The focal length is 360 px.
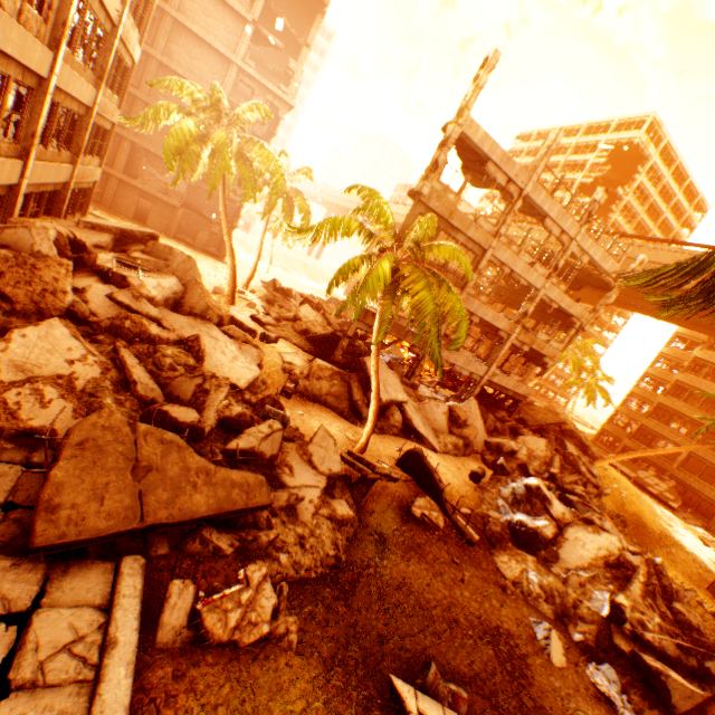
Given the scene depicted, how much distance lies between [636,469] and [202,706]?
46.5 metres

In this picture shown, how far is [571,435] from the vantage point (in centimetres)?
2728

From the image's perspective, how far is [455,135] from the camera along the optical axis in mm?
15125

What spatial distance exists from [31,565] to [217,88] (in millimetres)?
19613

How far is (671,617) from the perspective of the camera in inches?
431

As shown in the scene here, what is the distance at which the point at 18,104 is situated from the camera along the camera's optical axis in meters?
9.85

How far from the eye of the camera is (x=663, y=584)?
1203 centimetres

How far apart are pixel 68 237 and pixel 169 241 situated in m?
21.7

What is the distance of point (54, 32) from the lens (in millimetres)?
9547

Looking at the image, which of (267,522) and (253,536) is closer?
(253,536)

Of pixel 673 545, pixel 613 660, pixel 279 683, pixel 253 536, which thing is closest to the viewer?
pixel 279 683

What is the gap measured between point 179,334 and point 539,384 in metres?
65.8

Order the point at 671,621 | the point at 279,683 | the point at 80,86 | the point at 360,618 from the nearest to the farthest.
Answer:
1. the point at 279,683
2. the point at 360,618
3. the point at 671,621
4. the point at 80,86

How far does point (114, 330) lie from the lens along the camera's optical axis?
914 cm

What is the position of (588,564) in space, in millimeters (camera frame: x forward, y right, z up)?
(11906, 7683, -6902)

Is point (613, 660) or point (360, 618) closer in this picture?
point (360, 618)

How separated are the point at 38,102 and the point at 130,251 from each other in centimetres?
499

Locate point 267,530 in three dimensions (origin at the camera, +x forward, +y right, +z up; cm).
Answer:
(771, -194, -372)

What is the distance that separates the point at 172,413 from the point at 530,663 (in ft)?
32.7

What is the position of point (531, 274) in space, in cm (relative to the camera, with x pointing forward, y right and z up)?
(2006, 975, 467)

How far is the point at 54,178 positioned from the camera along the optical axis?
42.3ft

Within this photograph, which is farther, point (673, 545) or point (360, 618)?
point (673, 545)

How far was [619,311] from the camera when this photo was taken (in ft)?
210
